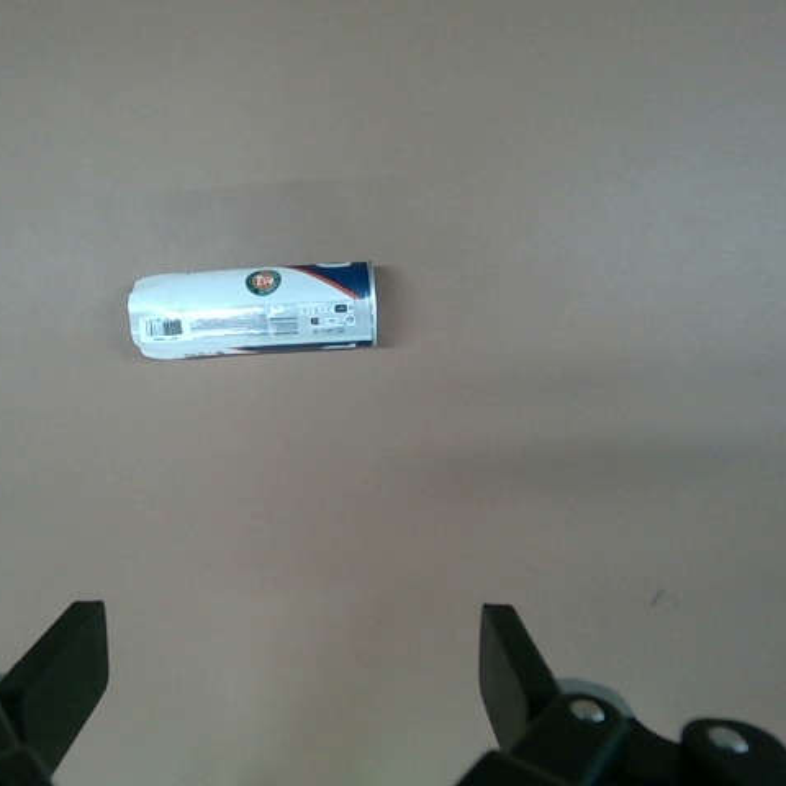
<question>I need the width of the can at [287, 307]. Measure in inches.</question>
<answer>2.8 inches</answer>
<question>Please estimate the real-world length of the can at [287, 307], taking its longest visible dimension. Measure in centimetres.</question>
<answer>20.6 centimetres</answer>
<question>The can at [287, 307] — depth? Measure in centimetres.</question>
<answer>52.4 centimetres</answer>
